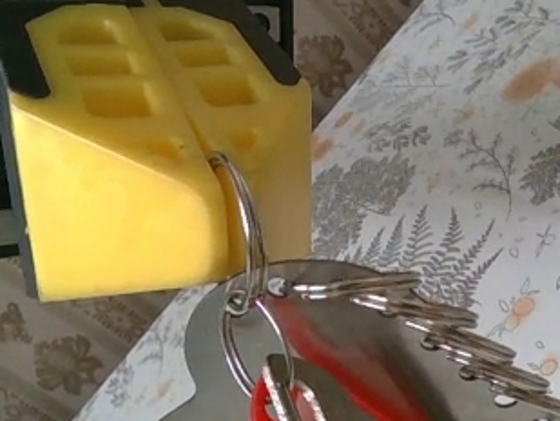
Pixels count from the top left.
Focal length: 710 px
Which one's nearer, the spot at pixel 424,374 or the spot at pixel 305,29?
Answer:
The spot at pixel 424,374.
The spot at pixel 26,233 is how far from the camera? Measure in centimetres.
Answer:
11.9 centimeters.
How far from the camera would you say the spot at pixel 131,224 is? Measure in centimetres.
Answer:
10.9 centimeters.
Give me the range from the camera to the spot at pixel 265,322. Measure in centimetres.
Answer:
11.6 centimeters.
